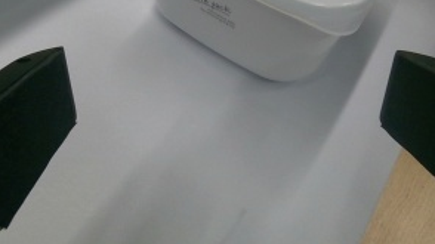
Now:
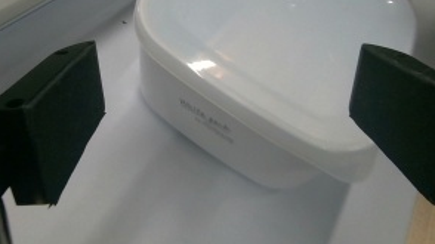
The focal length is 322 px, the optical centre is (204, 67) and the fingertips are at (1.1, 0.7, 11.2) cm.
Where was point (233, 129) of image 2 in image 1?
[232, 8]
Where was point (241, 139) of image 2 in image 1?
[241, 18]
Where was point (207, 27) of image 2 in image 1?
out of view
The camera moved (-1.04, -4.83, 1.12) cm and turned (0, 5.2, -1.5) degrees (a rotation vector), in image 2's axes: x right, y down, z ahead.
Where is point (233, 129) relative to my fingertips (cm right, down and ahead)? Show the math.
In image 1: (232, 8)
Lens distortion: small
Corrected for the turn = (232, 8) rotated by (0, -5.2, 1.5) degrees = (204, 9)
Disparity in y = 9 - 129 = -120 px
Pixels from centre = 9 - 67 = -58 px
Depth = (focal length * move down - pixels from centre * move ahead) / disparity = (322 * (-4.83) - (-58) * 1.12) / (-120) = (-1555.26 - (-64.96)) / (-120) = -1490.3 / (-120) = 12.4 cm
Right of the camera = (x - centre x) * depth / focal length = (233 - 204) * 12.4 / 322 = 1.1 cm
Down from the camera = (y - centre y) * depth / focal length = (129 - 67) * 12.4 / 322 = 2.4 cm
Offset = (right, down, depth) - fingertips = (1.1, 2.4, 12.4) - (1.1, 0.7, 11.2) = (0.0, 1.7, 1.2) cm
Between the fingers? no
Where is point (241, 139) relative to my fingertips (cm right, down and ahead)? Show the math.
In image 1: (241, 18)
Lens distortion: small
Corrected for the turn = (241, 18) rotated by (0, -5.2, 1.5) degrees = (213, 19)
Disparity in y = 19 - 139 = -120 px
Pixels from centre = 19 - 67 = -48 px
Depth = (focal length * move down - pixels from centre * move ahead) / disparity = (322 * (-4.83) - (-48) * 1.12) / (-120) = (-1555.26 - (-53.76)) / (-120) = -1501.5 / (-120) = 12.5 cm
Right of the camera = (x - centre x) * depth / focal length = (241 - 204) * 12.5 / 322 = 1.4 cm
Down from the camera = (y - centre y) * depth / focal length = (139 - 67) * 12.5 / 322 = 2.8 cm
Offset = (right, down, depth) - fingertips = (1.4, 2.8, 12.5) - (1.1, 0.7, 11.2) = (0.3, 2.1, 1.3) cm
Between the fingers? no
